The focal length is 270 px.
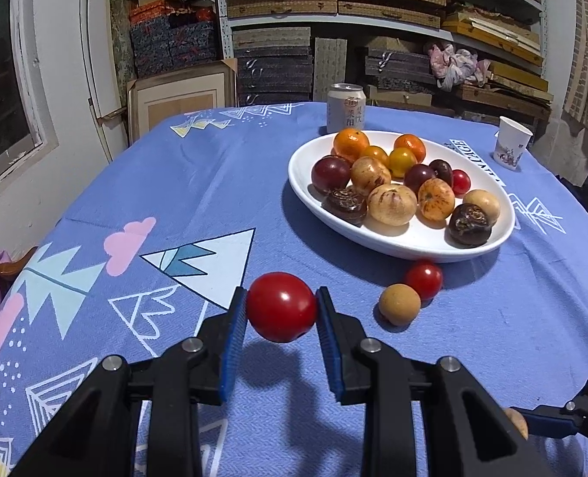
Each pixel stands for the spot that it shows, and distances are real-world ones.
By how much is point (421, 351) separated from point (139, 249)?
0.844 feet

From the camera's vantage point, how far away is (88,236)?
0.239 meters

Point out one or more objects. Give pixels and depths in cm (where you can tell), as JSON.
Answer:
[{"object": "drink can", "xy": [346, 109], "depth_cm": 38.4}, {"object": "tan round fruit", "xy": [400, 304], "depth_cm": 16.3}, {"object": "small red tomato", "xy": [423, 280], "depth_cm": 17.3}, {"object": "white oval plate", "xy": [393, 250], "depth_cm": 18.4}, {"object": "paper cup", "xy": [513, 148]}]

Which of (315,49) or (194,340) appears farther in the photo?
(315,49)

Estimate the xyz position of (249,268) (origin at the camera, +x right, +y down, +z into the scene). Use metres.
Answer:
(-0.037, 0.024, 0.216)

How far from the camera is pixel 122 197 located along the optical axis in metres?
0.300

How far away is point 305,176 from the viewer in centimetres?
29.0

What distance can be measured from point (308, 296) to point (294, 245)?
0.120 metres

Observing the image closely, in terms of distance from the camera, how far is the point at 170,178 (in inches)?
13.16

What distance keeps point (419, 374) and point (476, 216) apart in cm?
19.6

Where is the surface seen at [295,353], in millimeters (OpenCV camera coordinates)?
(1, 74, 160)

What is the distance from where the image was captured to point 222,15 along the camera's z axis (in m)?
0.958

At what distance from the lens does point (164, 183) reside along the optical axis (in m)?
0.324

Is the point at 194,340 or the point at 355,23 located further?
the point at 355,23

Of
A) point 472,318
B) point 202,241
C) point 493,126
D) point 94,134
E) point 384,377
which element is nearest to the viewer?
point 384,377

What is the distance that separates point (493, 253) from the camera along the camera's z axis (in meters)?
0.218

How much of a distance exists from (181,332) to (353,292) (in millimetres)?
129

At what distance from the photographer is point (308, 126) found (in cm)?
46.8
